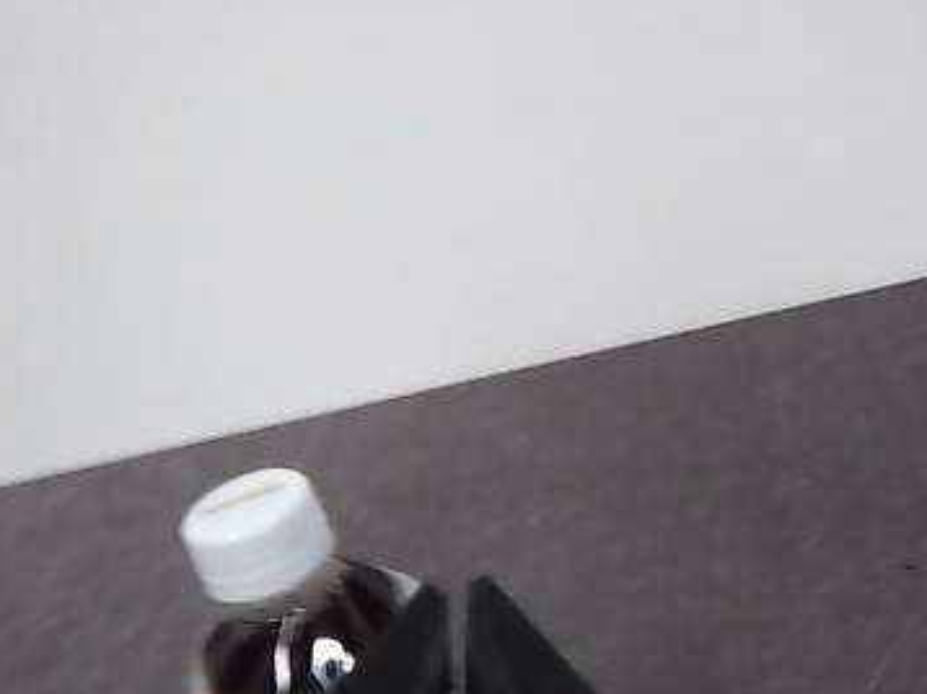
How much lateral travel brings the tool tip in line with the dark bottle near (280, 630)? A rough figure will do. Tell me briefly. Close to 0.04 m left.
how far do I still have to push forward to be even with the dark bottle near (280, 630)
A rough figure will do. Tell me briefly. Roughly 0.11 m.
